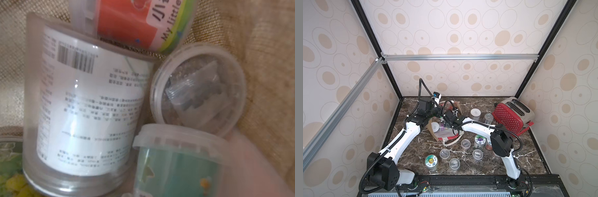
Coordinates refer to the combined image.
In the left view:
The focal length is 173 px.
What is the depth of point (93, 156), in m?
0.119
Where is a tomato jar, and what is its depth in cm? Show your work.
Pixel: (136, 4)
Edge pixels: (69, 12), (195, 12)
Span in pixels = 195 − 69 = 126 px
Actual span ≈ 7.6 cm
Distance from the camera = focal length × actual span ÷ span in pixels = 173 × 7.6 ÷ 126 = 10.4 cm
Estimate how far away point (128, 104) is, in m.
0.116
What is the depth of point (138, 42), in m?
0.114
